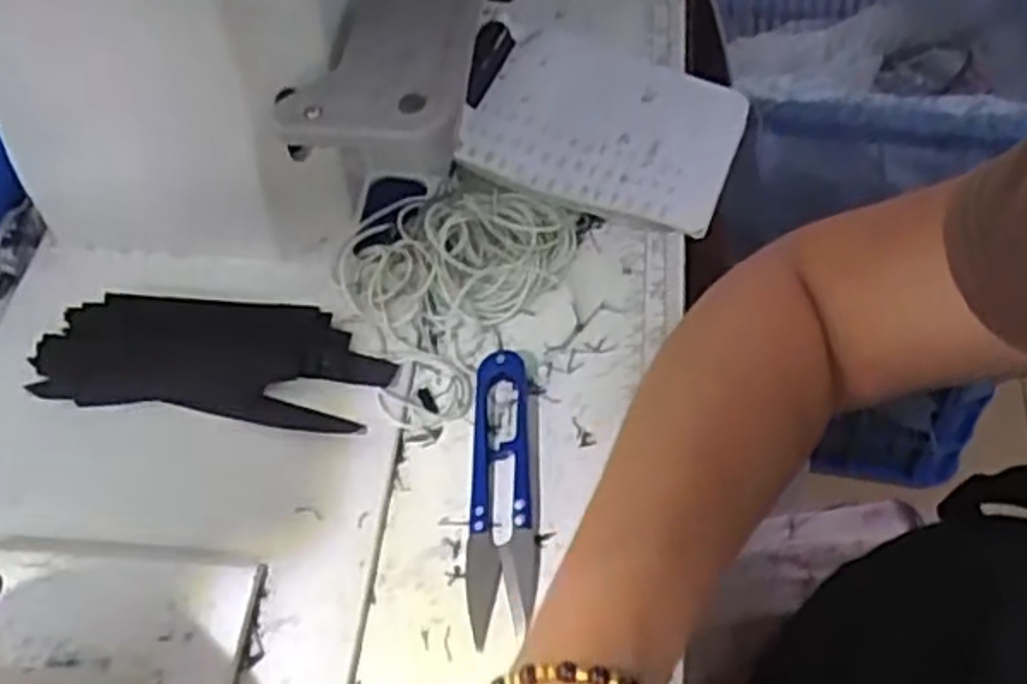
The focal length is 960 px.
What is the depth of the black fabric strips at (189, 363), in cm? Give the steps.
Opposite edges: (40, 340), (394, 380)
True span ≈ 15.1 cm
Span in the image = √((394 − 40)² + (380 − 340)²) = 356 px
Depth = focal length × true span / span in the image = 960 × 15.1 / 356 = 40.7 cm
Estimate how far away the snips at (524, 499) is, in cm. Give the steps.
Opposite edges: (484, 358), (484, 645)
True span ≈ 11.3 cm
Span in the image = 645 − 358 = 287 px
Depth = focal length × true span / span in the image = 960 × 11.3 / 287 = 37.8 cm
